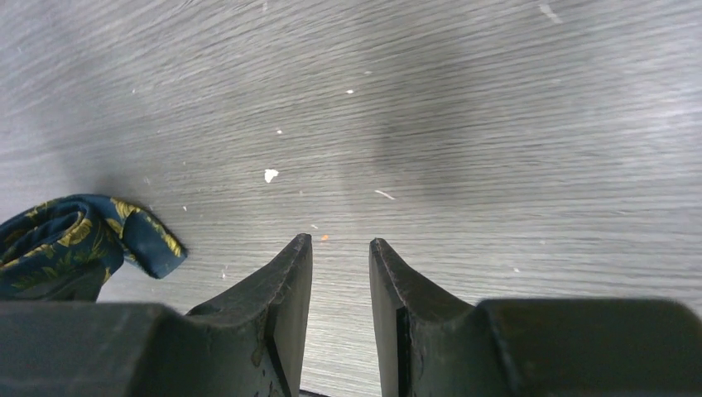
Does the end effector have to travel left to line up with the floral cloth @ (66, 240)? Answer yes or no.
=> yes
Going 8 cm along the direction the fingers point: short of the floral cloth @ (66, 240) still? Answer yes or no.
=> no
